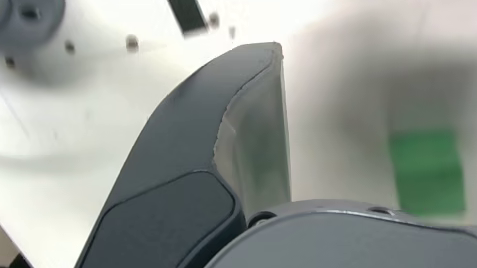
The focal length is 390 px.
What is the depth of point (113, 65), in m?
0.28
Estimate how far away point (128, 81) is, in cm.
28.8
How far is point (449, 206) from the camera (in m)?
0.24
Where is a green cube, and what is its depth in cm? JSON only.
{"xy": [426, 172], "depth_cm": 23.1}
